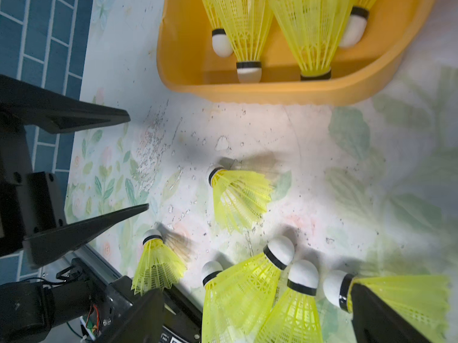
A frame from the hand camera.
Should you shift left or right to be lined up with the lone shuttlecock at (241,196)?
Left.
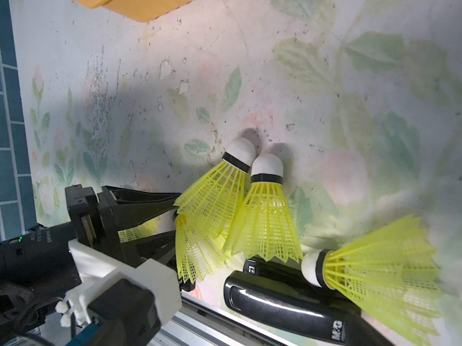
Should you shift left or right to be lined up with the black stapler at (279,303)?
Right.
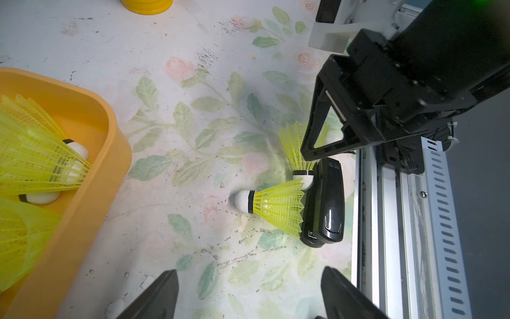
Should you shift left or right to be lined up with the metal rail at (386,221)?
Right.
